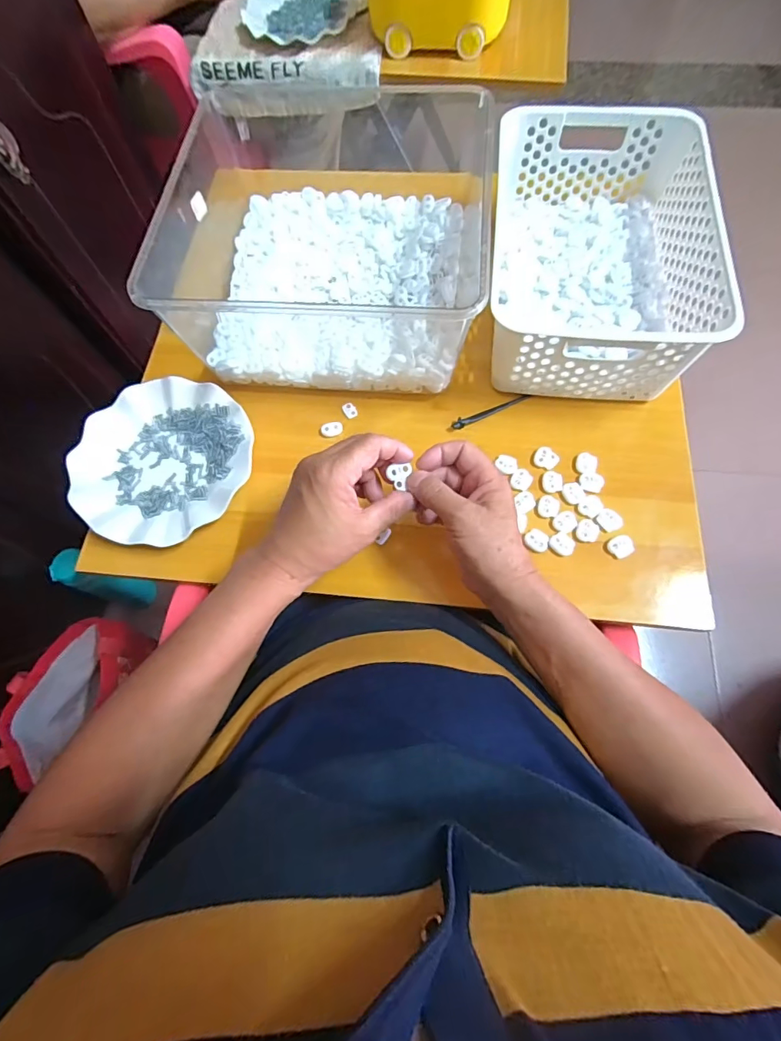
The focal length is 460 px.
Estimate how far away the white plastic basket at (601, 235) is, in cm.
48.9
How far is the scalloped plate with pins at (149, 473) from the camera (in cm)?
47.7
